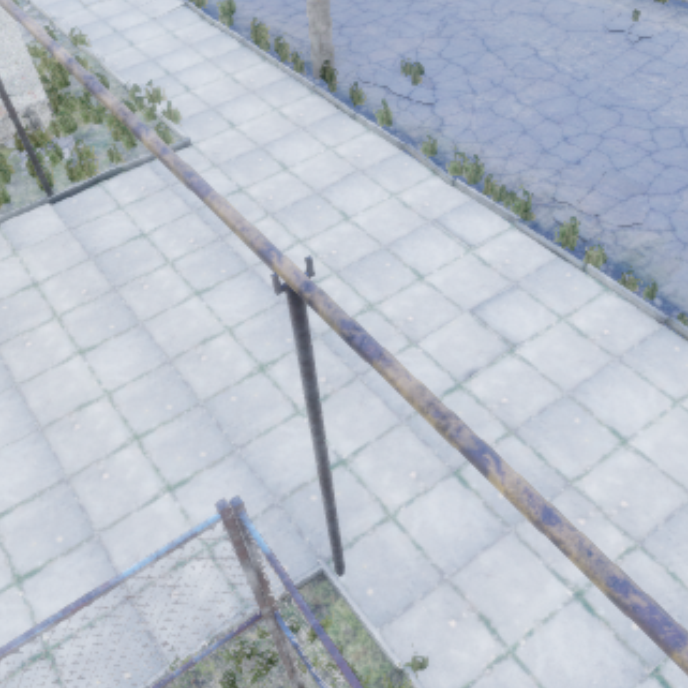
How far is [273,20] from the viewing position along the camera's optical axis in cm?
1774

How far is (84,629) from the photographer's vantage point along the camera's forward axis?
7.46 metres

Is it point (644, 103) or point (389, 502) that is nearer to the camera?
point (389, 502)

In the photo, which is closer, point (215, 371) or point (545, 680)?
point (545, 680)

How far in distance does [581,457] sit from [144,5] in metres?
16.8

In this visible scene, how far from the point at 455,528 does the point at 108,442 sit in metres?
4.74

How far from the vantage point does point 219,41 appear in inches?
675

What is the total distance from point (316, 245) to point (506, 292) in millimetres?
3282

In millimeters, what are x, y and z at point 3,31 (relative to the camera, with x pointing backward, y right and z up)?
(-13517, -6529, 5948)

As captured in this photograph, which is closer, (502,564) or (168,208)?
(502,564)

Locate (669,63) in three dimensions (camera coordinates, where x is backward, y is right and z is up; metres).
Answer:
(-15.01, 6.92, 5.91)

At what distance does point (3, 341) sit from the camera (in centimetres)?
1063

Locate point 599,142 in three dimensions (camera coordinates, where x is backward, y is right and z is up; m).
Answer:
(-13.19, 4.80, 3.75)

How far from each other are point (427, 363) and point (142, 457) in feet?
13.5

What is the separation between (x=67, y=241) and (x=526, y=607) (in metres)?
9.59

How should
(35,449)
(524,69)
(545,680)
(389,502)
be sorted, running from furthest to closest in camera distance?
(524,69)
(35,449)
(389,502)
(545,680)

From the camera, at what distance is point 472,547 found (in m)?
7.83

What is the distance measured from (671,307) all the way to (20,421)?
952 centimetres

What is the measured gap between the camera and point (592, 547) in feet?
9.84

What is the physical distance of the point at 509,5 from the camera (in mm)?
17423

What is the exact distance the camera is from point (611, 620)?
7167 millimetres

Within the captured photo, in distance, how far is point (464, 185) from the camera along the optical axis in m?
12.3

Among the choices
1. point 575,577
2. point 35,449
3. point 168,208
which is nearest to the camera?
point 575,577
